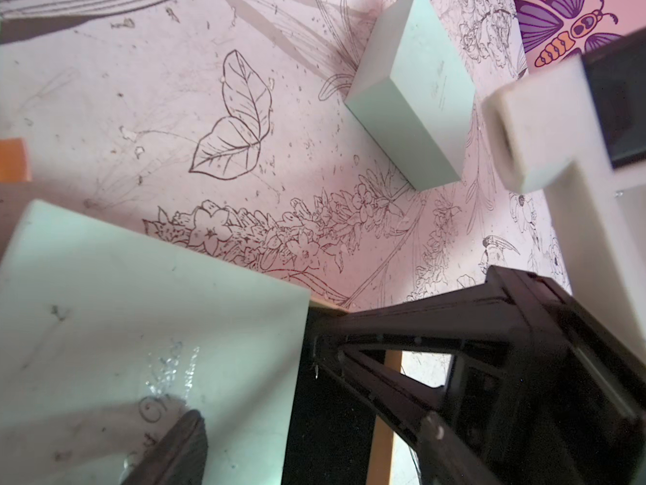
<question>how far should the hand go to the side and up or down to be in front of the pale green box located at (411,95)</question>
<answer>Right 6.0 cm, then up 7.6 cm.</answer>
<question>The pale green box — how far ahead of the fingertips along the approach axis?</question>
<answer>15.3 cm.</answer>
